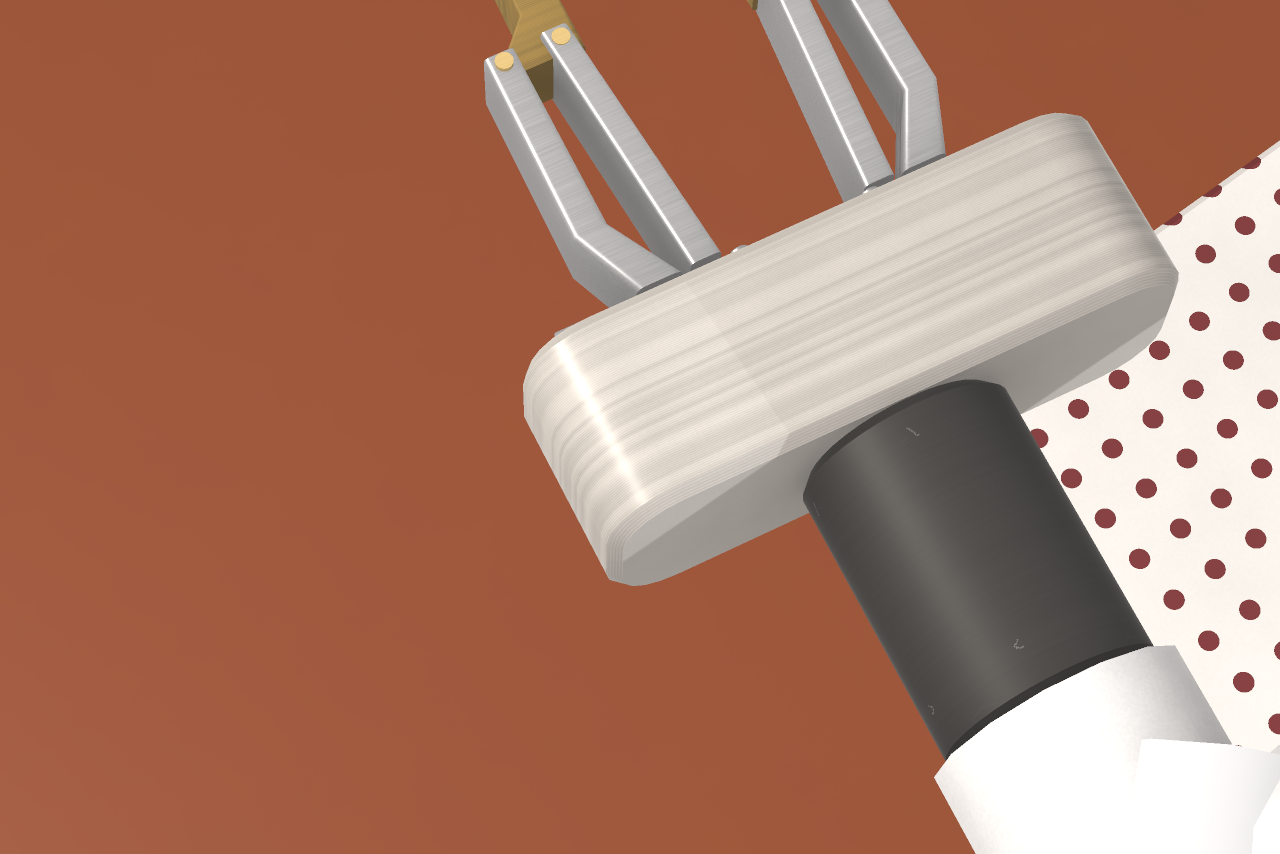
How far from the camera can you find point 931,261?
0.831 meters

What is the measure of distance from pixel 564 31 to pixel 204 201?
46.38 inches

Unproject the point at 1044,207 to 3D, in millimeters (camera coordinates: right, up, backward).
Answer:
(93, 50, -837)

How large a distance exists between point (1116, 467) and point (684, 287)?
0.190 meters

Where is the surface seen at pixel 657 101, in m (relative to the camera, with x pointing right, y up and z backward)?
(0.010, 0.183, -2.047)

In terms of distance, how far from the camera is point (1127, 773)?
78.3cm

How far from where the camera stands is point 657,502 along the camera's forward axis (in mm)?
810

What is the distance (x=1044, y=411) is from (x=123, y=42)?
3.844 feet

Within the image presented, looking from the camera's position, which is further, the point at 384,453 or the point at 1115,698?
the point at 384,453

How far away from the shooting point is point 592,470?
81.9cm

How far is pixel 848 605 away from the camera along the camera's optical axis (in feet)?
6.374

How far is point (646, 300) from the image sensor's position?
0.826m

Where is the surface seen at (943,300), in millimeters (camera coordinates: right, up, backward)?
(69, 29, -827)

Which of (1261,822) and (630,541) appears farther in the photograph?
(630,541)

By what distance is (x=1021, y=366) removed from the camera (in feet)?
2.760

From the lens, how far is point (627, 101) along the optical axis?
204.7cm

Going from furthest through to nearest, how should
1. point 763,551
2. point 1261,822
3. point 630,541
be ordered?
1. point 763,551
2. point 630,541
3. point 1261,822

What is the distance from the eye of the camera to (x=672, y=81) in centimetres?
205.2

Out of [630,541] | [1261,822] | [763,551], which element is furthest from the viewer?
[763,551]

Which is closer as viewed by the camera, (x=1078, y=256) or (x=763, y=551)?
(x=1078, y=256)

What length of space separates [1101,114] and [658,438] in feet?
4.174

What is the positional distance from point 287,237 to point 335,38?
125 mm

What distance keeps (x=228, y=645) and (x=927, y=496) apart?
115.9 centimetres
